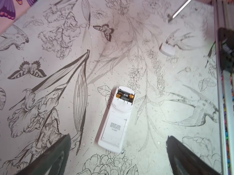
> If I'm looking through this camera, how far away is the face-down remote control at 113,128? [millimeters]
The face-down remote control at 113,128 sits about 232 mm away.
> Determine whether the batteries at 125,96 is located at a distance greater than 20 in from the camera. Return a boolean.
False
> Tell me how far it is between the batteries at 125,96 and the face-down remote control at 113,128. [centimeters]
Looks like 8.0 cm.
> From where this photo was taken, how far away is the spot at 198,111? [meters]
Maybe 0.278 m.
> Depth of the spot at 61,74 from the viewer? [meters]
The spot at 61,74 sits about 0.286 m away.
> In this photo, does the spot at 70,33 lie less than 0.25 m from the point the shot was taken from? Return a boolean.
False
